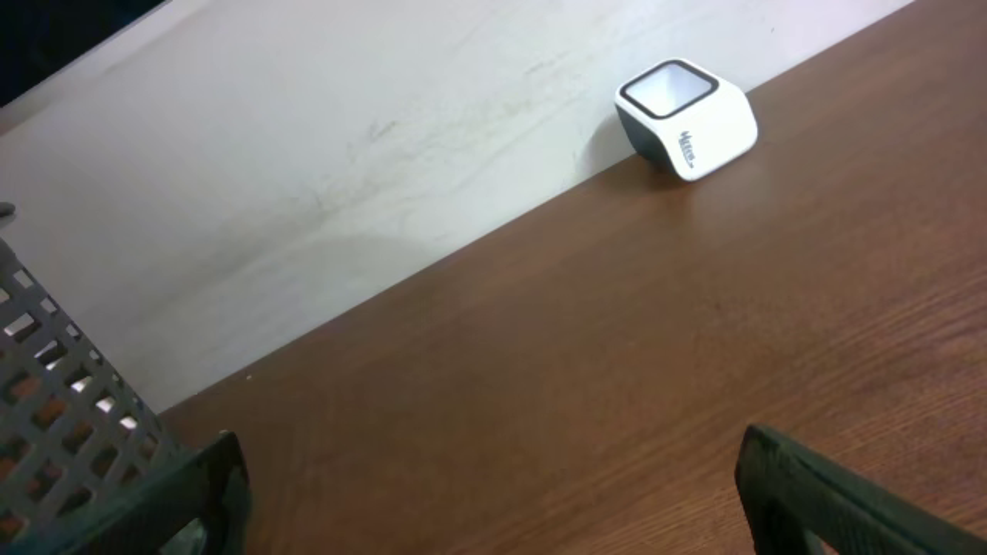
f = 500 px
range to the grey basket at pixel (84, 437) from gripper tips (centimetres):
35
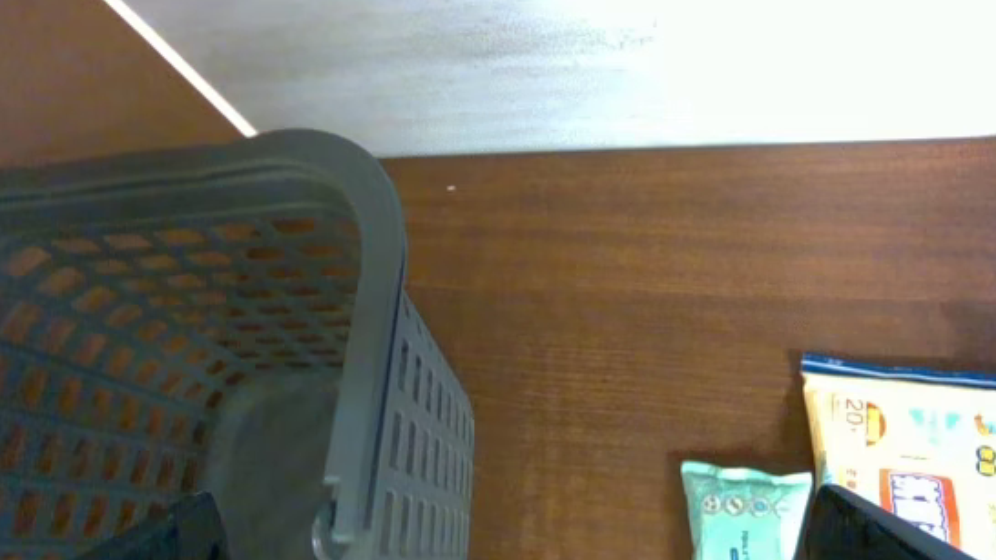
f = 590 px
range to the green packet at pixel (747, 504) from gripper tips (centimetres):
35
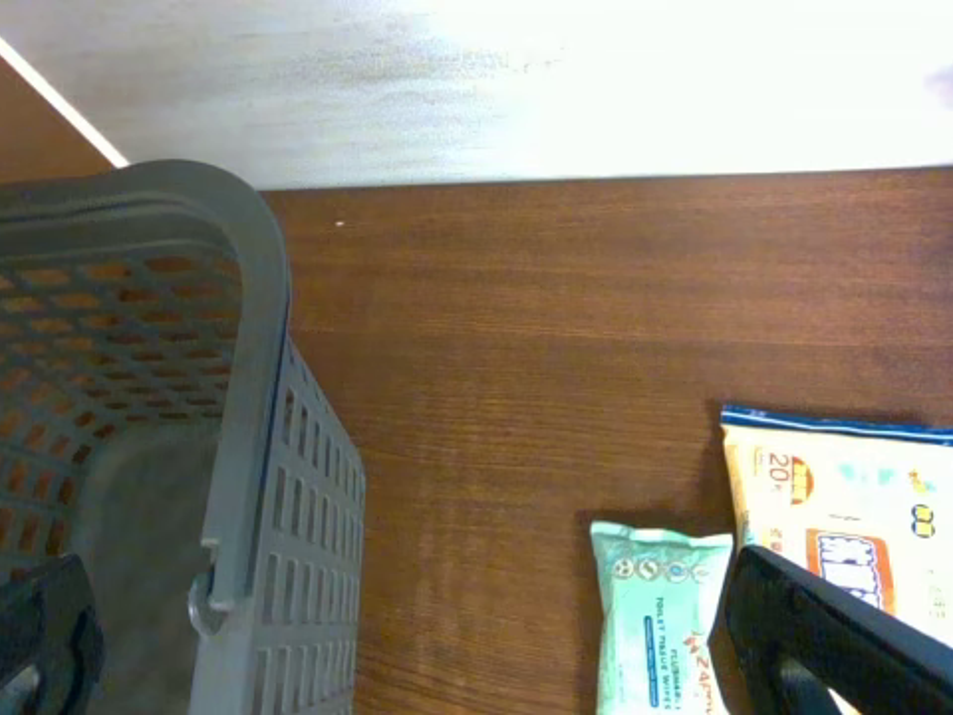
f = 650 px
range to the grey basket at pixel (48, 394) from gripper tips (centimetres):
44
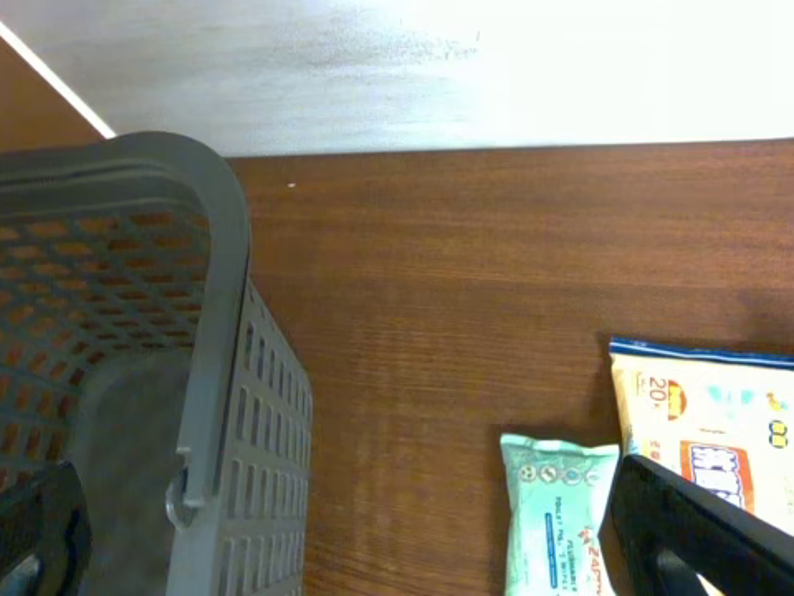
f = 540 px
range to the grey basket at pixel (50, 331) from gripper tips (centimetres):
44
